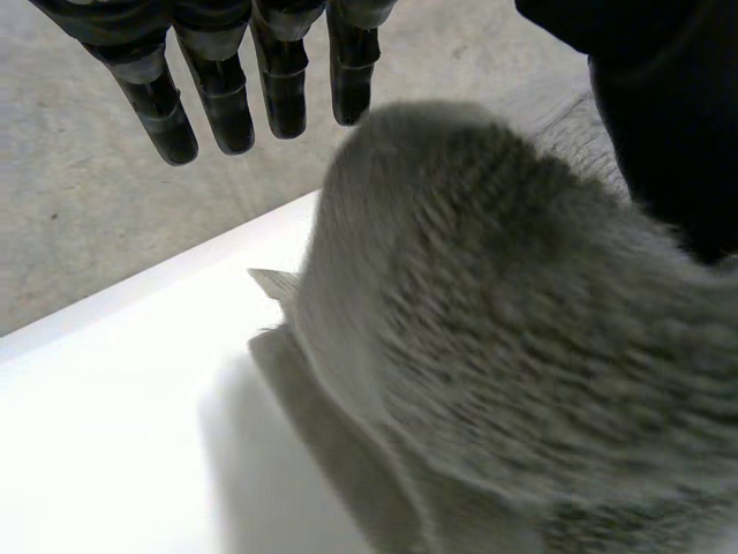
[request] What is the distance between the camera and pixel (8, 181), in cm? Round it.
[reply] 50 centimetres
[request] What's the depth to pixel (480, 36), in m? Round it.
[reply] 0.75 metres
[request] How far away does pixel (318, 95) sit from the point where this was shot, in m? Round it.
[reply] 0.64 metres
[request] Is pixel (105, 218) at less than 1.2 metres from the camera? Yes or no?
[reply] yes
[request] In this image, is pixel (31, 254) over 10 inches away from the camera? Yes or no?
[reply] yes
